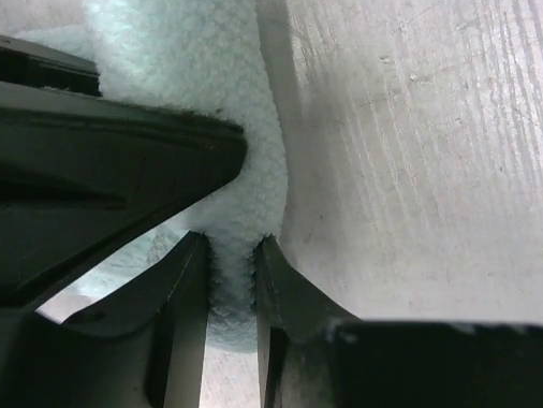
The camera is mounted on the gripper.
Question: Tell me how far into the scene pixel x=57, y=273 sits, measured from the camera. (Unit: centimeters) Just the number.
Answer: 10.4

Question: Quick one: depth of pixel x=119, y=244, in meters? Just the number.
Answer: 0.110

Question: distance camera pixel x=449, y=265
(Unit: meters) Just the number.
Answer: 0.152

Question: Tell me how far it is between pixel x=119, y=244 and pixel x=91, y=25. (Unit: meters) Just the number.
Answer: 0.059

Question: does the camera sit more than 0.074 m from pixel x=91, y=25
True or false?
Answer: True.

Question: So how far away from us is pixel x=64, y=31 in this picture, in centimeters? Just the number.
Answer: 14.8

